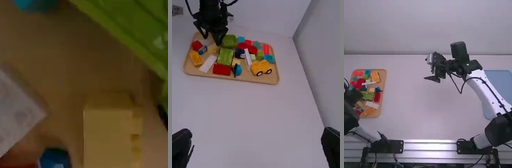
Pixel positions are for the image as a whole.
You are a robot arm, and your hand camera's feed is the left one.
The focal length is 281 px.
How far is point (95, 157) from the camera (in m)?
0.118
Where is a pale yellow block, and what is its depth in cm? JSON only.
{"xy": [106, 154], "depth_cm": 11.8}
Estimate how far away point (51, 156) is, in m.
0.141
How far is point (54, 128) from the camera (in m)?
0.145
